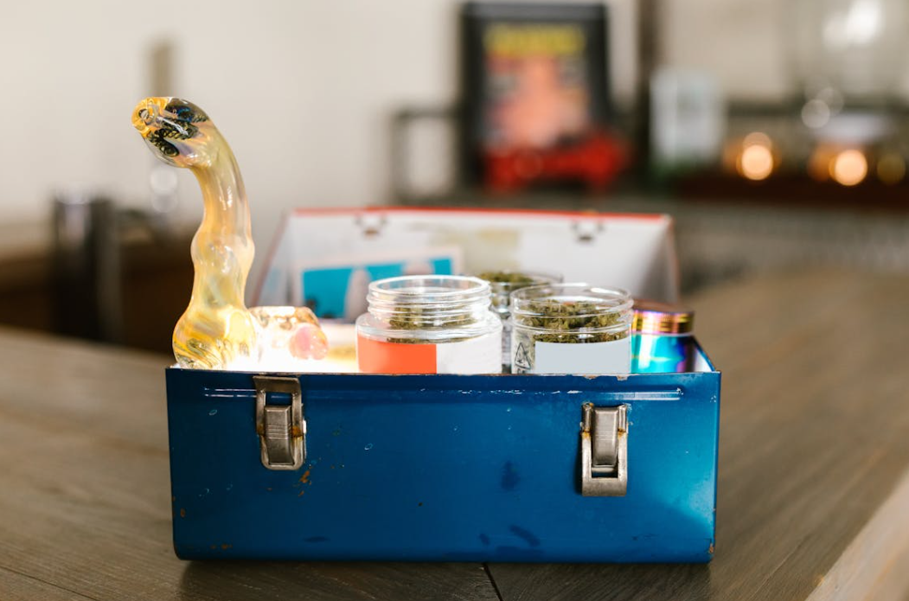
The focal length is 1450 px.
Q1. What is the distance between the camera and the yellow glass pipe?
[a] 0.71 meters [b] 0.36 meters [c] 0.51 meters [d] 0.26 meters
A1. [a]

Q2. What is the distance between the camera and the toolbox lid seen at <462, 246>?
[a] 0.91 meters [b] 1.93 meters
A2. [a]

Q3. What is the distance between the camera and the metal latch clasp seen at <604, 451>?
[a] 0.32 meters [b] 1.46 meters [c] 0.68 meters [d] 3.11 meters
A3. [c]

